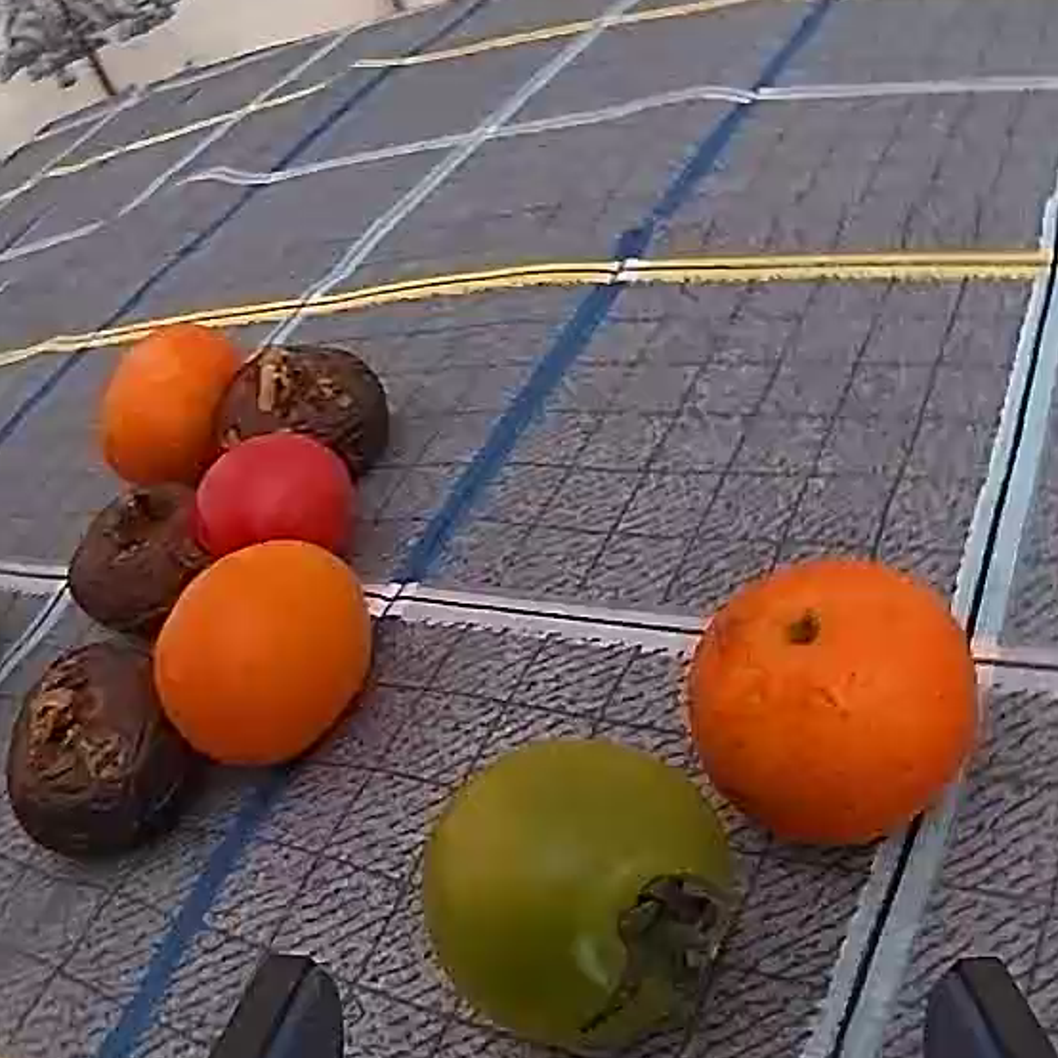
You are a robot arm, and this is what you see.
- Looking at the picture, what's the actual width of the green fruit near [579, 864]?
- 0.035 m
- From where this photo was taken, how far away is the red fruit near [281, 486]?
- 0.212 m
- Using depth, how far is the green fruit near [579, 864] from the red fruit near [281, 486]?
- 0.119 m
